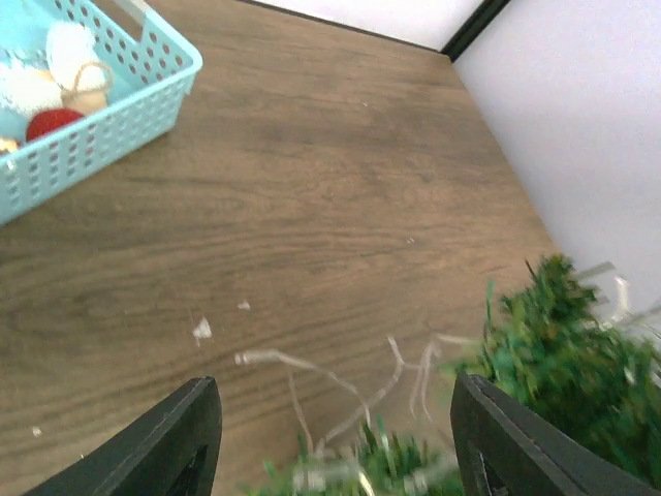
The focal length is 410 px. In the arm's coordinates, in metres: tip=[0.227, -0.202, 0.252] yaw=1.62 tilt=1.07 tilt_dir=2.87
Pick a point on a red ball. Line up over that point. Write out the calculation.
Red ball: pixel (46, 121)
Going straight down, the gripper lands at: (160, 464)
Offset right in the picture ≈ -0.135 m
Offset up in the picture ≈ 0.220 m
Picture right, in the arm's axes = (cos(yaw), sin(yaw)) = (cos(1.62), sin(1.62)) = (-0.049, 0.999)
Picture up, in the arm's axes = (-sin(yaw), cos(yaw)) = (-0.999, -0.049)
Move = offset right · picture right + offset up · picture up = -0.135 · (-0.049, 0.999) + 0.220 · (-0.999, -0.049) = (-0.213, -0.146) m
Target = tip + move = (0.227, -0.202) + (-0.213, -0.146) = (0.014, -0.348) m
Length of the move = √((-0.213)² + (-0.146)²) = 0.258 m
Lined up before moving (within 0.02 m)? 0.258 ≥ 0.02, so no
